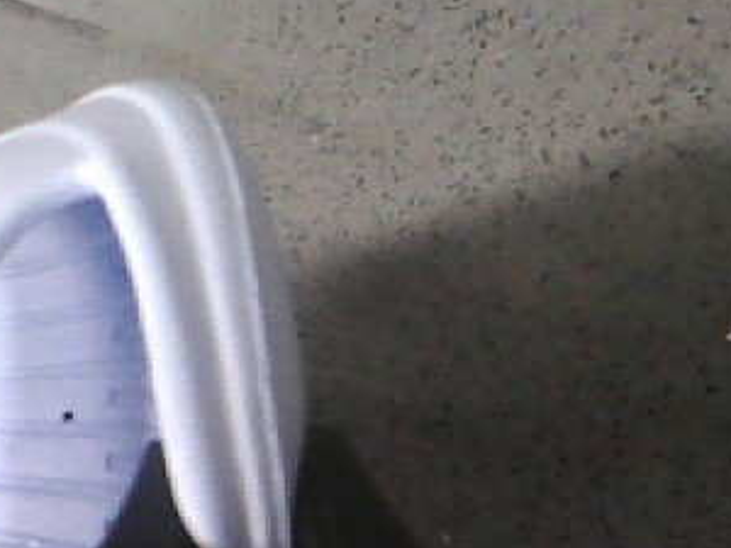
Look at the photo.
(1) the depth at the spot at <276, 103>? No need to be exact. Don't use digits.
Solution: Forty-three centimetres.
(2) Give the depth of the spot at <490, 98> relative to the camera. No need to be exact. Don't use digits.
Solution: Thirty-three centimetres.
(3) The spot at <486, 456> or the spot at <18, 15>: which one is farther away from the camera?
Solution: The spot at <18, 15>.
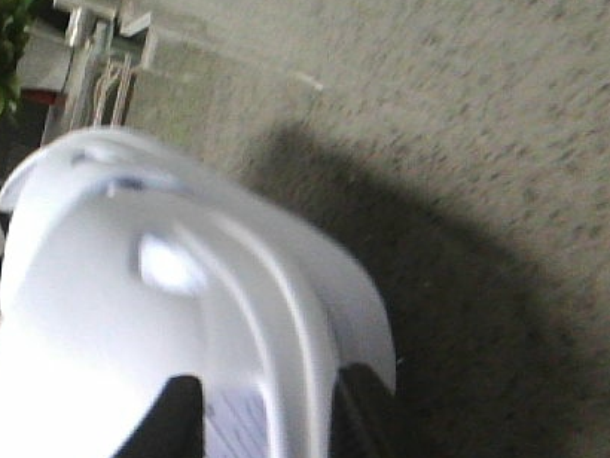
(4) the depth at the spot at <418, 57>? No need to be exact. Don't use digits.
Solution: Twenty-seven centimetres.
(5) Give the depth of the spot at <514, 223> relative to the camera. No need to be exact. Don't use digits.
Solution: Twenty centimetres.
(6) The spot at <298, 43> or the spot at <277, 452>: which one is farther away from the camera?
Solution: The spot at <298, 43>.
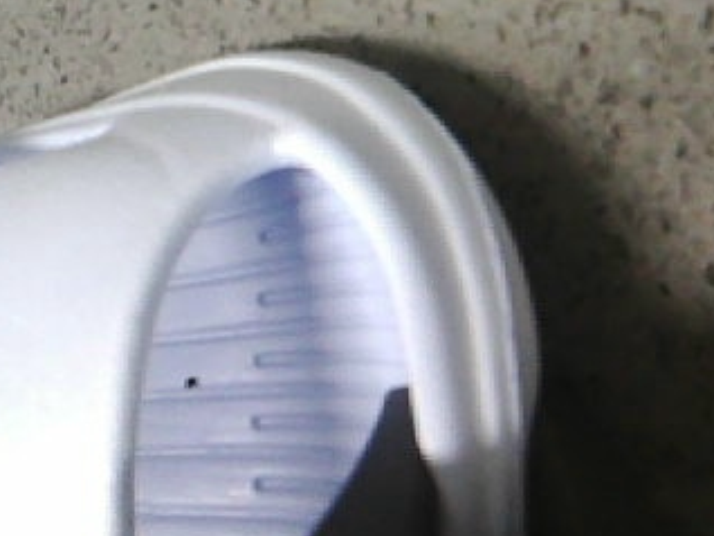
(7) the depth at the spot at <685, 54>? No need to be exact. Don't use digits.
Solution: Twelve centimetres.
(8) Give the depth of the spot at <176, 525> relative to the camera. No need to be exact. Don't use digits.
Solution: Seventeen centimetres.
(9) The spot at <674, 223> or the spot at <223, 37>: which one is farther away from the camera?
Solution: The spot at <223, 37>.
